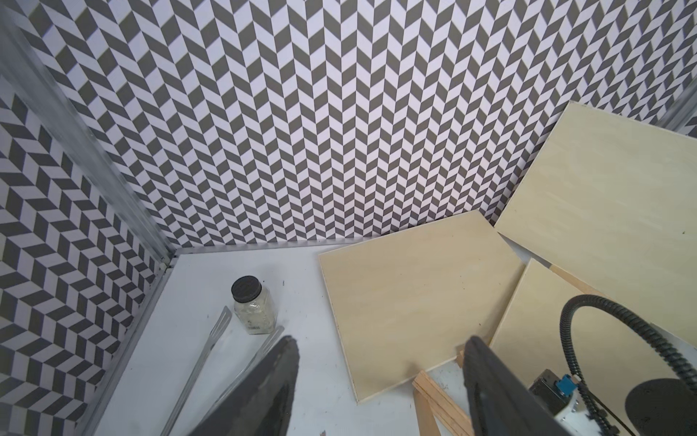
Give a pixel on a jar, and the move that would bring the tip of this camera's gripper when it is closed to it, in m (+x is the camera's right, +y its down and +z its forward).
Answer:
[252, 309], offset (-0.184, 0.085, 0.322)

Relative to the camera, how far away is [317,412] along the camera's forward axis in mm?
403

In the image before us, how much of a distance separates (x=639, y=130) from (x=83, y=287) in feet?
3.41

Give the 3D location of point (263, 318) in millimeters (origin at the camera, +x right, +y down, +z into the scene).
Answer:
(-174, 157, 435)

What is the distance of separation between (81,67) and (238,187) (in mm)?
269

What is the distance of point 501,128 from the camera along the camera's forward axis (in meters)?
0.54

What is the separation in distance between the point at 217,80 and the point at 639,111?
2.930 feet

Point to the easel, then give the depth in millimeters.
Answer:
(434, 392), 375 millimeters

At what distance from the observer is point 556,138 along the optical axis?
0.55 m

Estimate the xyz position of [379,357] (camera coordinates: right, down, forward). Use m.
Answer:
(0.035, 0.228, 0.448)

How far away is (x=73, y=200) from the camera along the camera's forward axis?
0.39 meters

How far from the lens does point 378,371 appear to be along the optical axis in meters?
0.43

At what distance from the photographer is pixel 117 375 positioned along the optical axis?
42.6cm

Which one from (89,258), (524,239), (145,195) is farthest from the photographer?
(524,239)

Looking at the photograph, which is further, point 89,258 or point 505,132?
point 505,132

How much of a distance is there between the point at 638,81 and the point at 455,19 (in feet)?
1.47

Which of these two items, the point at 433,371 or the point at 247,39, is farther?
the point at 433,371

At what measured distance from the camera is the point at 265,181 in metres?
0.53

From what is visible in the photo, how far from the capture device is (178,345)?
464 mm
